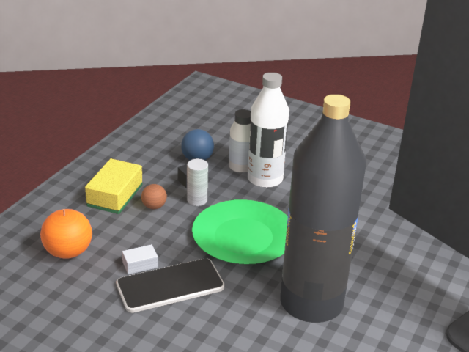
Question: Find the distance between the bottle at <322, 215> and the camera. Measure in metres.
Answer: 0.93

Question: Identify the one closer to the camera: point <398, 7> or the phone at <169, 284>.
Answer: phone at <169, 284>

Question: What's the camera's distance to the ball at <197, 144> (metres)?
Answer: 1.31

Question: Point <259, 143> — depth (metres)?
Answer: 1.25

Question: What's the depth of point <384, 211> in this frame (metres)?
Answer: 1.25

Question: Is point <233, 258> in excess of 2 metres from the lens? Reply YES or NO.
Answer: NO.

Question: For this image, determine the depth of the plate at <241, 231>. Measure in metres.
Answer: 1.18

Question: Point <50, 121> or point <163, 200>: which one is nearer the camera?
Answer: point <163, 200>

